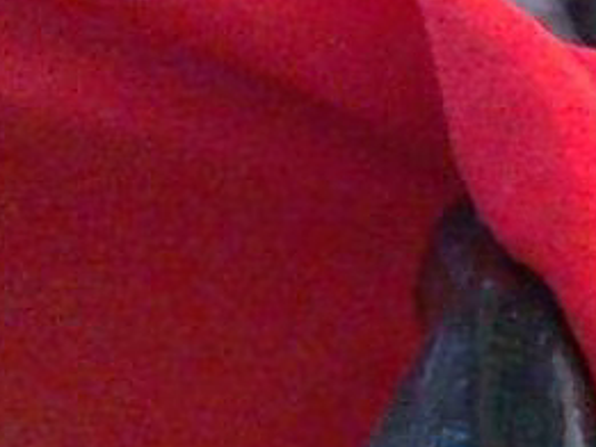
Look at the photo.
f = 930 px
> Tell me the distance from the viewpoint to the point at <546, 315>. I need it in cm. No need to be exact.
Estimated at 6 cm.
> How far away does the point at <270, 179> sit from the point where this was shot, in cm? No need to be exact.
It's roughly 11 cm from the lens.
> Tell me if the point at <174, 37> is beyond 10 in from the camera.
no
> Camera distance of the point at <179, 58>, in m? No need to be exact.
0.11 m or so.
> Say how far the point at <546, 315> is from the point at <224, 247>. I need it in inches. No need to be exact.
Approximately 2 in.
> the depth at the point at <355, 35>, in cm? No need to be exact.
Approximately 9 cm.
